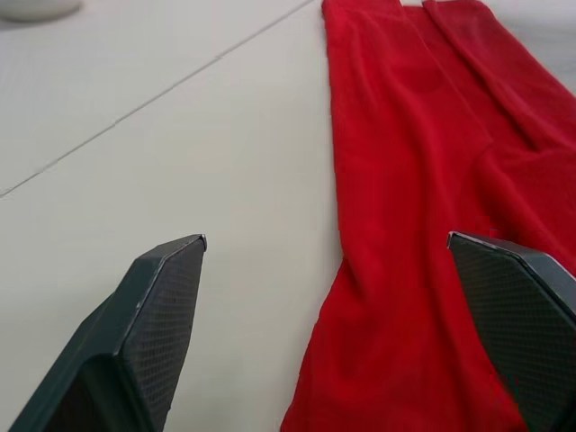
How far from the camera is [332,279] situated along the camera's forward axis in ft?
0.518

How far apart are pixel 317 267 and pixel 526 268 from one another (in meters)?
0.101

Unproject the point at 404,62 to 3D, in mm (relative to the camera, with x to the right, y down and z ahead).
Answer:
(101, -132, 305)

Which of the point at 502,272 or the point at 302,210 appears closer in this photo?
the point at 502,272

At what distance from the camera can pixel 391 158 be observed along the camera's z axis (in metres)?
0.220

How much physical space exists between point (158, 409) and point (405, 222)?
15.0cm

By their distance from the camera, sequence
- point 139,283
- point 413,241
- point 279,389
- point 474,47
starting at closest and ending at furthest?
point 139,283 < point 279,389 < point 413,241 < point 474,47

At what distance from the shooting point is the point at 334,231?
7.07 inches

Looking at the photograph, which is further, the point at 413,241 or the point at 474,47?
the point at 474,47

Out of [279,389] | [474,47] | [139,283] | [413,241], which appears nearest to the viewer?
[139,283]

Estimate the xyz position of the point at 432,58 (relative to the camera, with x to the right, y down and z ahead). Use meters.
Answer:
(0.125, -0.136, 0.306)

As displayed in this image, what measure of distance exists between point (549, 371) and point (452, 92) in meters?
0.254

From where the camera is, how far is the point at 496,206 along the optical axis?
0.617ft

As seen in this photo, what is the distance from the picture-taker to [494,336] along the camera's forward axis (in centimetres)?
7.7

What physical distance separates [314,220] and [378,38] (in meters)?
0.238

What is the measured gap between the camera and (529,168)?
209mm

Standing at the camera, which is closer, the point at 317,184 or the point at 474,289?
the point at 474,289

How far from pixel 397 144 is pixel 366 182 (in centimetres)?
4.6

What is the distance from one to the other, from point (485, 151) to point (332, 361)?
6.57 inches

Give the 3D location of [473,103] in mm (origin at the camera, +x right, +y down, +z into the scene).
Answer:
(141, -86, 267)

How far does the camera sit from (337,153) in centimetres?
22.5

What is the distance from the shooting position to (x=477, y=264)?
0.278ft

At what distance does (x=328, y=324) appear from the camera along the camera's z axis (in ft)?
0.458
